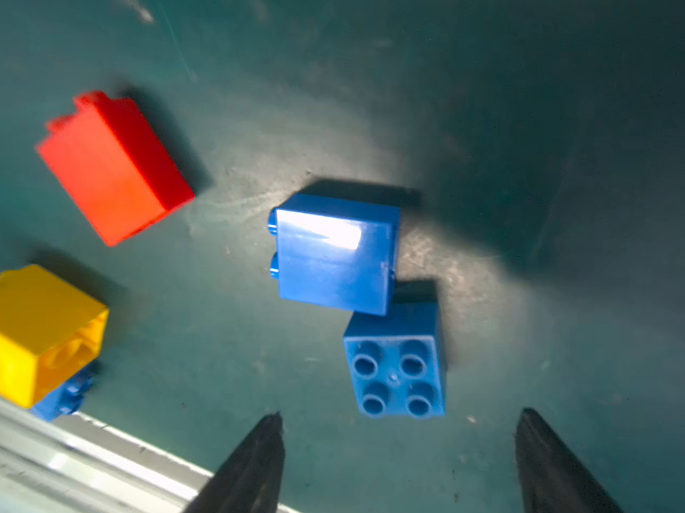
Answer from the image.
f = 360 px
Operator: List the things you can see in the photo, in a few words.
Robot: Red, yellow and blue toy bricks, dark gripper fingers
Operator: Estimate the distance from the camera to point column 313, row 465. Answer in a sentence.
Robot: Looking through the camera, point column 313, row 465 is about 187 millimetres away.
Operator: If I drew a straight line from the studs-up blue brick @ column 394, row 359 to point column 88, row 411, how long would it be? Answer in a sentence.
Robot: Between the studs-up blue brick @ column 394, row 359 and point column 88, row 411, the distance is 184 millimetres.
Operator: Tell me the distance from the viewpoint to the studs-up blue brick @ column 394, row 359. Answer in a sentence.
Robot: Looking through the camera, the studs-up blue brick @ column 394, row 359 is about 122 millimetres away.
Operator: How far from the camera would you say point column 476, row 58 is? Answer in a sentence.
Robot: Point column 476, row 58 appears at a camera distance of 96 millimetres.
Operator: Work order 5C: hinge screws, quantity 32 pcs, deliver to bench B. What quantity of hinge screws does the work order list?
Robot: 32 pcs
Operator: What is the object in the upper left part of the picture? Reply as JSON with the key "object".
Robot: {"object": "red plastic toy brick"}
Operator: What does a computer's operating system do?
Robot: It manages the computer's hardware and lets other programs run.
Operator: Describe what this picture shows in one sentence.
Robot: Red, yellow and blue plastic toy bricks lie on a dark green surface, with two dark gripper fingertips showing at the bottom edge.
